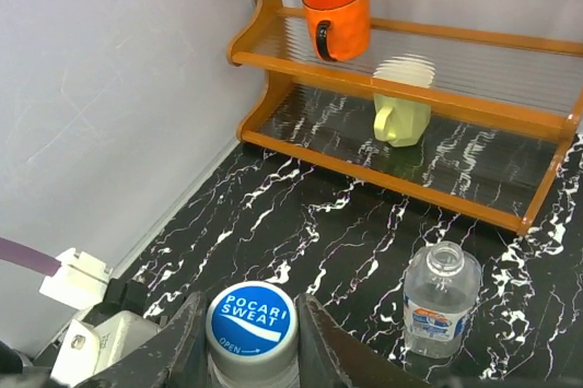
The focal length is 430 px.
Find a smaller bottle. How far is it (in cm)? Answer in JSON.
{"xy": [441, 301], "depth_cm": 38.7}
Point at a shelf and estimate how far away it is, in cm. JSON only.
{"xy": [404, 89], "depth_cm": 54.5}
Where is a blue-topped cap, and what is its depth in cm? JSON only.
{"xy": [252, 318], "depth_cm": 12.9}
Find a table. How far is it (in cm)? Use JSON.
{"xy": [327, 227], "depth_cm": 65.2}
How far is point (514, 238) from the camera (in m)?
0.563
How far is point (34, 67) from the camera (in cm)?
53.8
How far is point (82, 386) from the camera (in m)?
0.076
